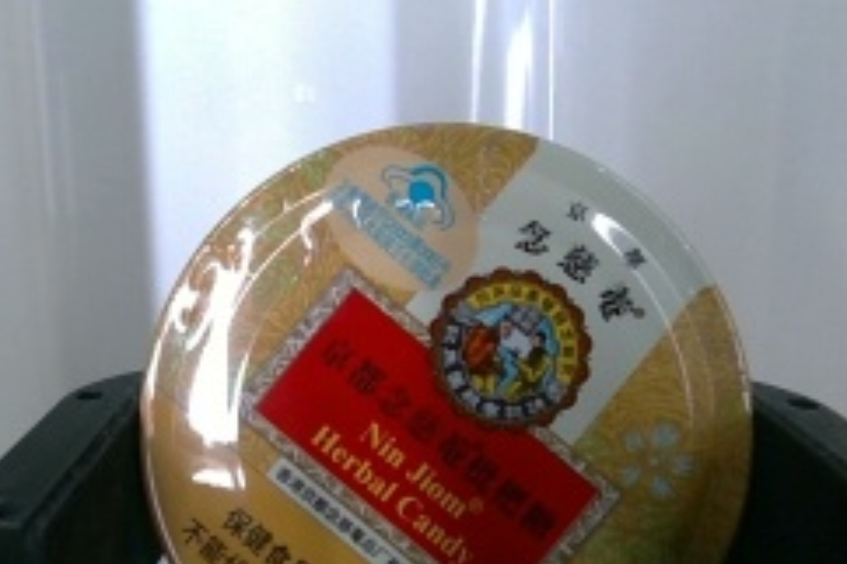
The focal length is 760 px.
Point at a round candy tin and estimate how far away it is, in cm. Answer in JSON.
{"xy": [446, 397], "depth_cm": 8.1}
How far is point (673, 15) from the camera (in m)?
0.234
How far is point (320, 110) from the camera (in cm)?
22.6
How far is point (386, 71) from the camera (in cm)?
22.6
